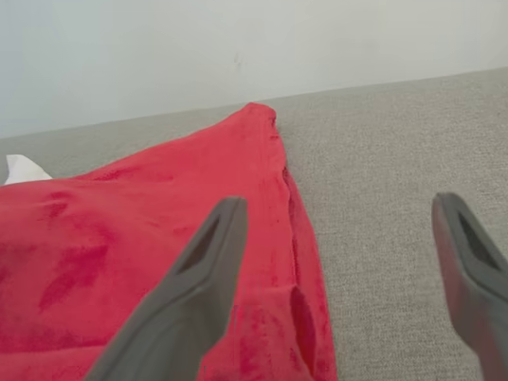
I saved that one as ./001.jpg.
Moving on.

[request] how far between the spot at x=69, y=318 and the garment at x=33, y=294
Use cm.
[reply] 2.4 cm
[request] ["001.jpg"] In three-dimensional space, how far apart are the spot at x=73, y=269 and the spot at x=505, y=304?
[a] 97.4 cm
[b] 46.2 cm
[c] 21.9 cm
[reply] c
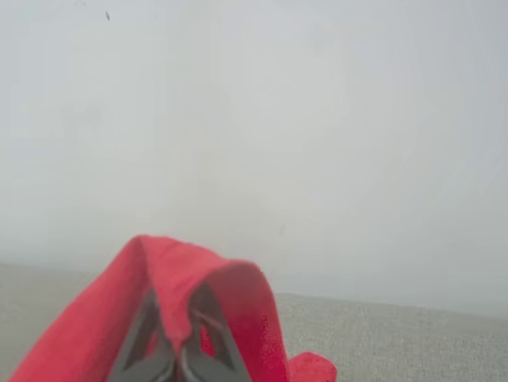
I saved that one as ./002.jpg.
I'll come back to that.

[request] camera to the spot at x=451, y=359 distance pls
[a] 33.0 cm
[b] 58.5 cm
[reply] a
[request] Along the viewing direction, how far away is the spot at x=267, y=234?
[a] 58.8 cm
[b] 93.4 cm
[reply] a
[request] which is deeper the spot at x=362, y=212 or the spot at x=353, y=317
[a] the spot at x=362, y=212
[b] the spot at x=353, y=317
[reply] a
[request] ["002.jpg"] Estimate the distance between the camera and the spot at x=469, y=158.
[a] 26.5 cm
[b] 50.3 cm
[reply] b
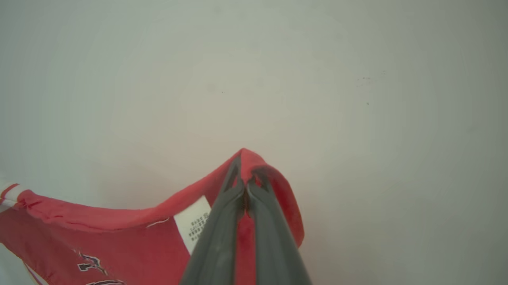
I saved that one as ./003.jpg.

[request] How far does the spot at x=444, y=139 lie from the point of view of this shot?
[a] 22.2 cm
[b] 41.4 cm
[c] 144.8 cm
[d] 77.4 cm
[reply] a
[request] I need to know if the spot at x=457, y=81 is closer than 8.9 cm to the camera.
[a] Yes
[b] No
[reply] b
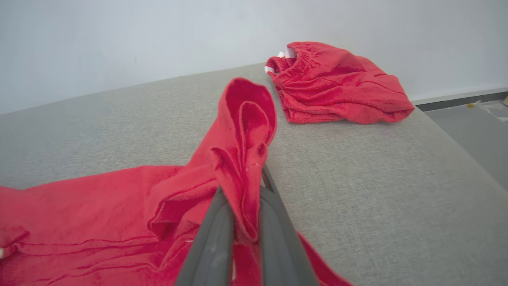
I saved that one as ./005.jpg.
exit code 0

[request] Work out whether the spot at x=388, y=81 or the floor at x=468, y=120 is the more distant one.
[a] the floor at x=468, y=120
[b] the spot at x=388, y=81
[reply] a
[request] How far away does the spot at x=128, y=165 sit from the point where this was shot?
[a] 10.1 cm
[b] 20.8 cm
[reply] b
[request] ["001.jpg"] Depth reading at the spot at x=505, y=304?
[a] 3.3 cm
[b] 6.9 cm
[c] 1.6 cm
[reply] b
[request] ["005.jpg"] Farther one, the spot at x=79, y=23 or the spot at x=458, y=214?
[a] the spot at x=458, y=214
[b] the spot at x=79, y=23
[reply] b
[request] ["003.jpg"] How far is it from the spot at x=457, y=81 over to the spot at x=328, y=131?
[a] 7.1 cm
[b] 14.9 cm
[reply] b
